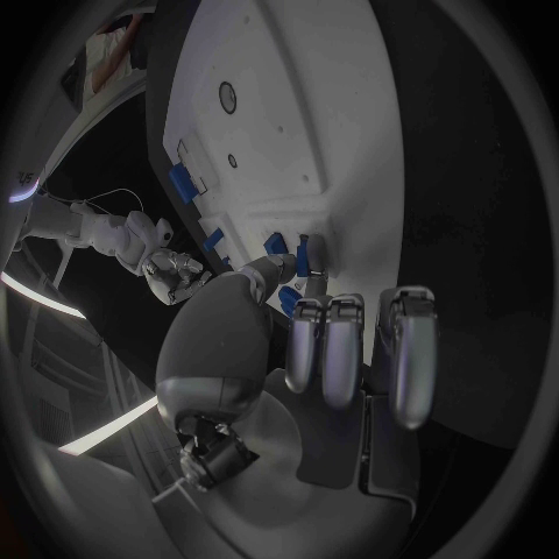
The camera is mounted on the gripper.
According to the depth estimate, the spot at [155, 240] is twenty-nine centimetres from the camera.
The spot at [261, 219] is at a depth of sixteen centimetres.
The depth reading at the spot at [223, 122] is eleven centimetres.
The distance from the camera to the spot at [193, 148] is fifteen centimetres.
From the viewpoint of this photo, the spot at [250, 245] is twenty-four centimetres away.
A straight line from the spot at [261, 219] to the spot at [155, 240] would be twenty-nine centimetres long.
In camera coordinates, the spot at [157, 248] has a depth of twenty-nine centimetres.
